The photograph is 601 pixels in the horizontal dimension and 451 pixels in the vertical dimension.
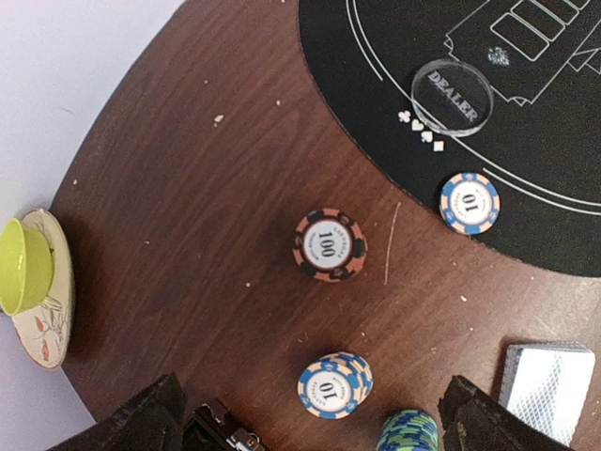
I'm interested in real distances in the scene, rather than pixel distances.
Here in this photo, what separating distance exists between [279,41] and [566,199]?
265 mm

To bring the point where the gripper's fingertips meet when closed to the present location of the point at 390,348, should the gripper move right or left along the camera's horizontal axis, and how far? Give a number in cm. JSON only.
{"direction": "right", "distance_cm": 5.3}

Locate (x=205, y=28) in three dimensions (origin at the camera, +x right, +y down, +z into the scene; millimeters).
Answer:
(-110, -218, 274)

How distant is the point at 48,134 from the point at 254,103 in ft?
0.88

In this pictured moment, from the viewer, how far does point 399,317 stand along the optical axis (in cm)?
19.9

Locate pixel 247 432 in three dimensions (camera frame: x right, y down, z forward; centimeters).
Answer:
(-4.8, 15.4, 21.1)

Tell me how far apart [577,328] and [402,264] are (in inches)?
5.61

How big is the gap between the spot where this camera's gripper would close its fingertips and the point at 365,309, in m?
0.12

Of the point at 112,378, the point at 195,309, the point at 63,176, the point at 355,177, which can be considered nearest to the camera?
the point at 355,177

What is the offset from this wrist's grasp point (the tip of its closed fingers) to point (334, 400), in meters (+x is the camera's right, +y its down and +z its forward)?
(0.015, 0.050, 0.085)

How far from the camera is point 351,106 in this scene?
21.9 centimetres

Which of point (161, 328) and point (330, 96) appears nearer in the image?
point (330, 96)

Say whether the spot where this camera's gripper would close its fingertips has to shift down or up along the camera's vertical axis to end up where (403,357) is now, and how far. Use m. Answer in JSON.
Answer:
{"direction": "down", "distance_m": 0.029}

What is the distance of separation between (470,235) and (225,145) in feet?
0.65

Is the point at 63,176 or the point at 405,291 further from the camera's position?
the point at 63,176

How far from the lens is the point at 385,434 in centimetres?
17.0

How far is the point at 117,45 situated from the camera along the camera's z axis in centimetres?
27.5

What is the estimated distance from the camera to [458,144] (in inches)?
7.68

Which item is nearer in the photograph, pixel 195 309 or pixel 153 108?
pixel 195 309

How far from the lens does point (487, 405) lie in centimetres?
6.9

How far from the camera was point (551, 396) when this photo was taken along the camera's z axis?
0.15m

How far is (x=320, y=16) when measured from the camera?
0.23 m

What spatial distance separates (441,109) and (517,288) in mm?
134

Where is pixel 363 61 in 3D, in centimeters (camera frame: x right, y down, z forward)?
(4.3, -13.5, 22.0)

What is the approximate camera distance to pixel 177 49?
0.28 meters

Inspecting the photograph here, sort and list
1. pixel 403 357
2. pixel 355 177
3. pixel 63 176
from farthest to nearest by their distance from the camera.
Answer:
1. pixel 63 176
2. pixel 355 177
3. pixel 403 357

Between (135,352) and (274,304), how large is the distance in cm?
15.8
